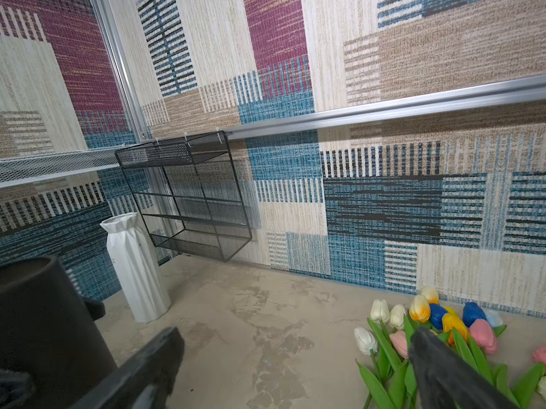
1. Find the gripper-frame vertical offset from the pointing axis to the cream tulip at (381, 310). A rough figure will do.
27 centimeters down
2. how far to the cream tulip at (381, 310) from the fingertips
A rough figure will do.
~40 centimeters
